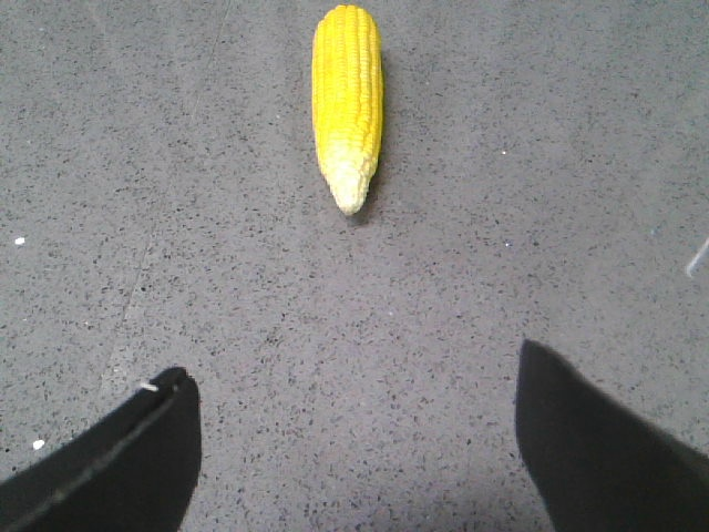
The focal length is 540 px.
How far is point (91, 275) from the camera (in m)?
0.321
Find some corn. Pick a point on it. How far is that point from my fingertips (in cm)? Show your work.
Where the fingertips would meet: at (365, 402), depth ≈ 11.7 cm
Corn: at (348, 83), depth ≈ 35.7 cm
Ahead = object depth - fingertip depth = 35.7 - 11.7 = 24.0 cm
Right of the fingertips ≈ -0.5 cm
Down from the fingertips ≈ -14.2 cm
Straight-line distance = sqrt(ahead^2 + right^2 + down^2) = sqrt(24.0^2 + (-0.5)^2 + (-14.2)^2) = 27.9 cm
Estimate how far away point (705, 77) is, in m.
0.433
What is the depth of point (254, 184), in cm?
36.5
